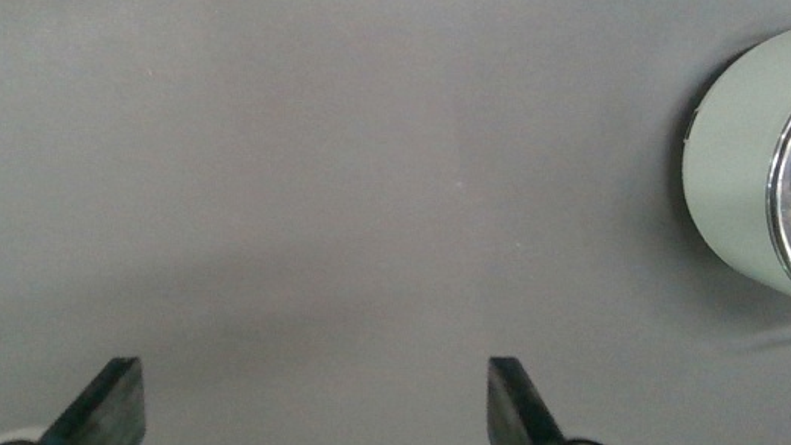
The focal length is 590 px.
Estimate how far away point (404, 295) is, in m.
0.586
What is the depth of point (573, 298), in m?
0.591
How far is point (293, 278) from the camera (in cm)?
57.9
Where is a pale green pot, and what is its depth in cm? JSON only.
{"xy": [749, 160], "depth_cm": 46.9}
